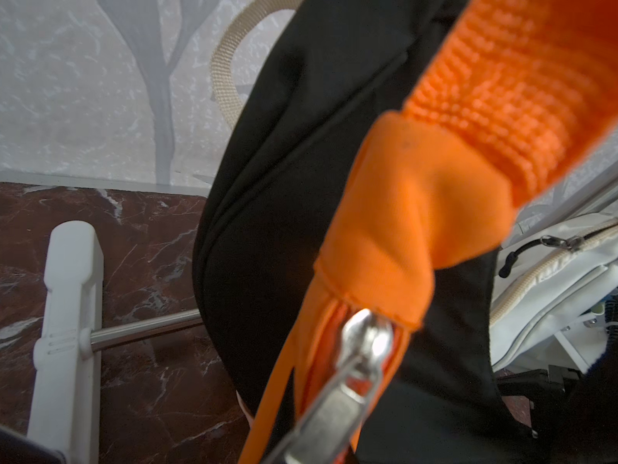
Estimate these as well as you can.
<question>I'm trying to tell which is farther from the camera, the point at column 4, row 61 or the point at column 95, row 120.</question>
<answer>the point at column 95, row 120</answer>
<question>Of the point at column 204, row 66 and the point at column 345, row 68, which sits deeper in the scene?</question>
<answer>the point at column 204, row 66</answer>
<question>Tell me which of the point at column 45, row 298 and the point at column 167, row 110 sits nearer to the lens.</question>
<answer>the point at column 45, row 298</answer>
